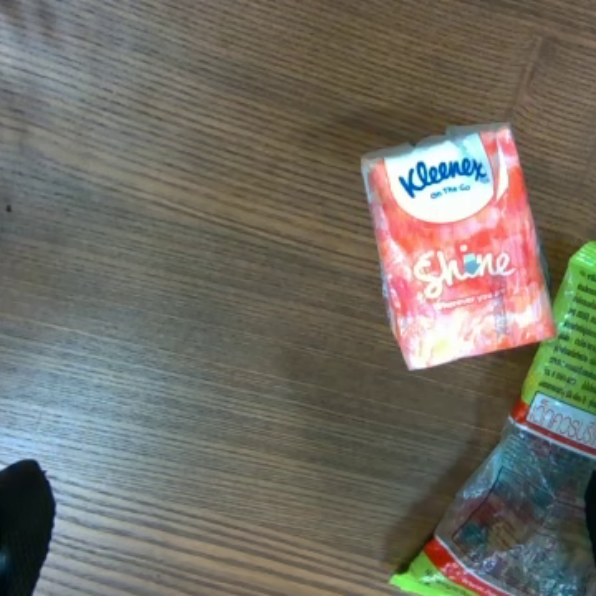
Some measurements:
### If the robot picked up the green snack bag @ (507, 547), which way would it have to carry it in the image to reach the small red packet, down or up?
up

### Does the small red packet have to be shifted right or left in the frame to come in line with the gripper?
left

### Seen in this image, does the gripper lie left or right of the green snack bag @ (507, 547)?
left

